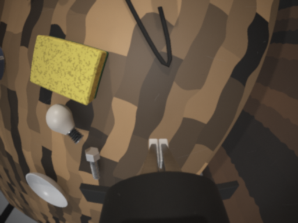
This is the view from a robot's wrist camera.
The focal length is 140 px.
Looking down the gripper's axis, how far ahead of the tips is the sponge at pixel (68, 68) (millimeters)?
7 mm.

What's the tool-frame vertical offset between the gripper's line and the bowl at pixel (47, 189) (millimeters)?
Down: 172 mm.

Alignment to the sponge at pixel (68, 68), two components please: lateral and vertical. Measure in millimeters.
Left: 90 mm, up: 83 mm.

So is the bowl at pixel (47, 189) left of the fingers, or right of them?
Left.

